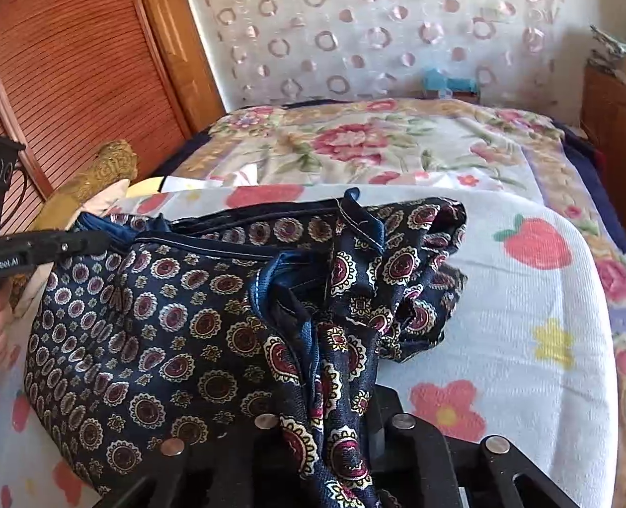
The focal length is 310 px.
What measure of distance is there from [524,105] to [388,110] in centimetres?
103.1

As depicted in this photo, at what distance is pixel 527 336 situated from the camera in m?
0.152

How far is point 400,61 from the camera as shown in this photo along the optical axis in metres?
1.529

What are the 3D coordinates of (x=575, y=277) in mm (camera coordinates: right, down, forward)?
(185, 10, 165)

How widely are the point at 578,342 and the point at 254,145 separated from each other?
3.556 ft

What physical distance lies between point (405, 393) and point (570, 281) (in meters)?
0.144

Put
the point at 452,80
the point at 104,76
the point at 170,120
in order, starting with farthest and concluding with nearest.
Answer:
1. the point at 452,80
2. the point at 170,120
3. the point at 104,76

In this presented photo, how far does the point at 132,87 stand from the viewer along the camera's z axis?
0.915 m

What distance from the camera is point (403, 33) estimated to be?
1.403 metres

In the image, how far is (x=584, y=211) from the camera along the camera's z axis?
0.548 meters

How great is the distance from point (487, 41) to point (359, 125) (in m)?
1.106

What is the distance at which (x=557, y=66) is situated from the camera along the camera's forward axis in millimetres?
1130

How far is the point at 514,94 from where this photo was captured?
1370 mm

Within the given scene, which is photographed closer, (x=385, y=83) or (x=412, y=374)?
(x=412, y=374)

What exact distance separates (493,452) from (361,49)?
1958mm

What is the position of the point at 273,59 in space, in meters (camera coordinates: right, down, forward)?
(-0.273, -1.264, 1.740)

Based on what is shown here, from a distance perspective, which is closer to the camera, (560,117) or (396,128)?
(396,128)

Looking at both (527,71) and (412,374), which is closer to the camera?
(412,374)

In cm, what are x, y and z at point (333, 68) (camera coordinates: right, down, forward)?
(10.5, -114.2, 168.1)

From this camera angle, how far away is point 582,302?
0.500ft

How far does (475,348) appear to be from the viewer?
0.156 meters

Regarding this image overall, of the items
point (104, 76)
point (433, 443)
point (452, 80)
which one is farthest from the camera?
point (452, 80)

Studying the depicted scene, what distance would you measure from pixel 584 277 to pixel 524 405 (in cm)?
11.0
